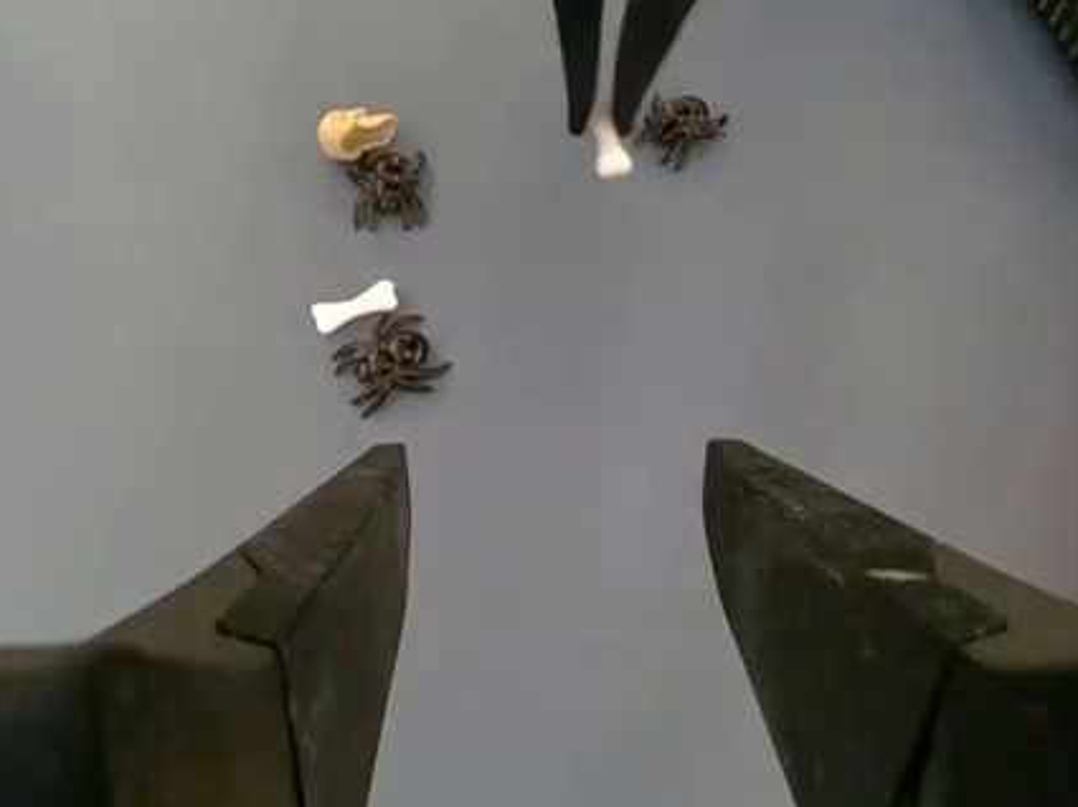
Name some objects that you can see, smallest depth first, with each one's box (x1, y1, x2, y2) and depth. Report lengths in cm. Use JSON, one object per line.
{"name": "black plastic spider", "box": [332, 315, 451, 419], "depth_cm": 23.9}
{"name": "beige toy skull", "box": [317, 109, 398, 162], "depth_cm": 25.9}
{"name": "black plastic spider", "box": [347, 152, 429, 231], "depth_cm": 26.1}

